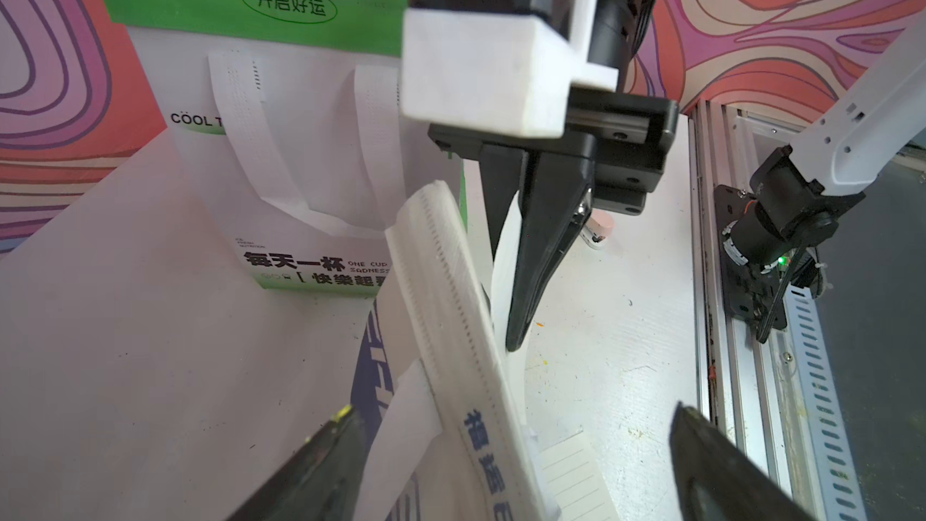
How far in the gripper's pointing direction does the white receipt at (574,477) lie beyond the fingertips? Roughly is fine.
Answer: 13 centimeters
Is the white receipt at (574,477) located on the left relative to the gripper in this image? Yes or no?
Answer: No
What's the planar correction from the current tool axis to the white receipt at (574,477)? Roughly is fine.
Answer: Right 5 centimeters, down 24 centimeters
